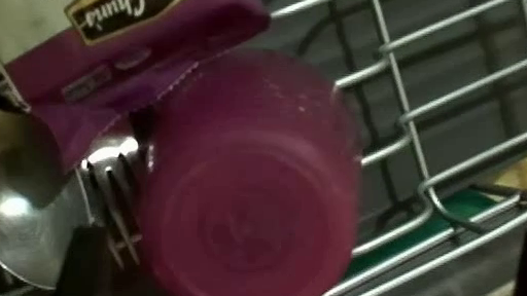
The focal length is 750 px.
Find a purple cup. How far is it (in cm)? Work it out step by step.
Position in the image: (252, 181)
Opposite edges: (146, 178), (358, 195)
Size in the image = sqrt((358 - 146)^2 + (195 - 178)^2) = 213 px
Physical size ≈ 5.6 cm
Depth = focal length * physical size / size in the image = 750 * 5.6 / 213 = 19.7 cm
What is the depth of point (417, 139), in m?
0.328
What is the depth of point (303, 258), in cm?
19.8
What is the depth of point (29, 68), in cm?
21.8
